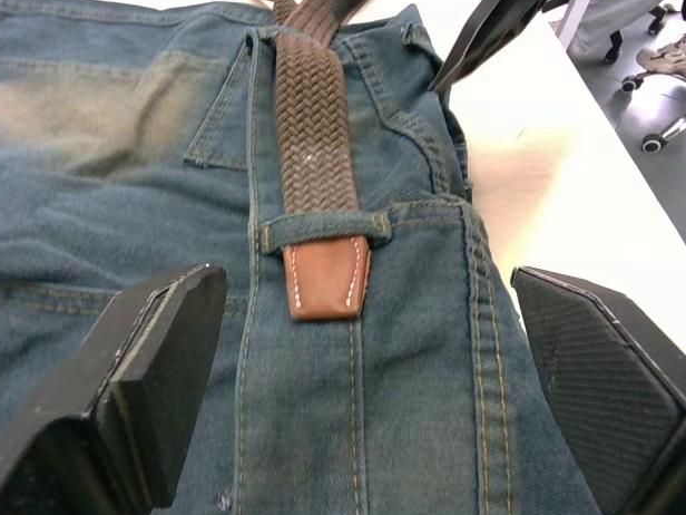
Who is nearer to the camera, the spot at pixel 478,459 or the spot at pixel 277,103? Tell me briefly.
The spot at pixel 478,459, I think.

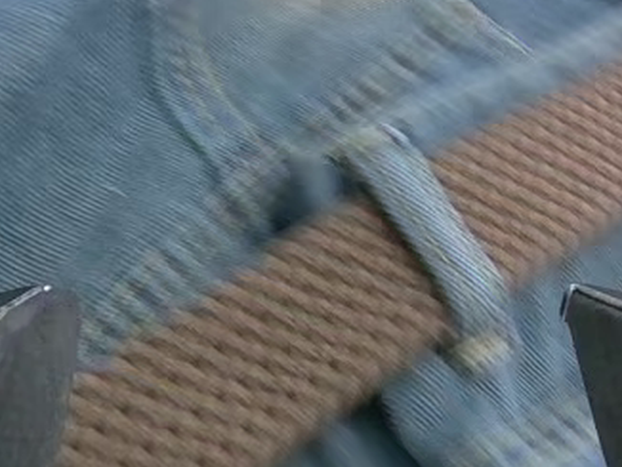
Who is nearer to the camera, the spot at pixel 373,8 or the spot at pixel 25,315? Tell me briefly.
The spot at pixel 25,315, I think.

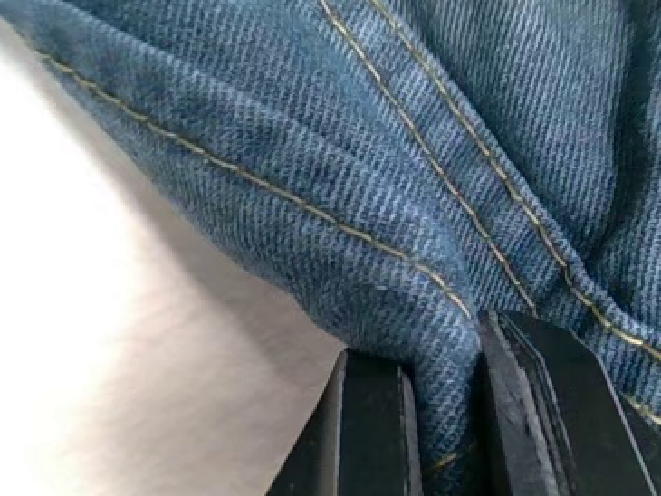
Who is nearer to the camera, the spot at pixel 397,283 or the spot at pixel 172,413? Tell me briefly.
The spot at pixel 397,283, I think.

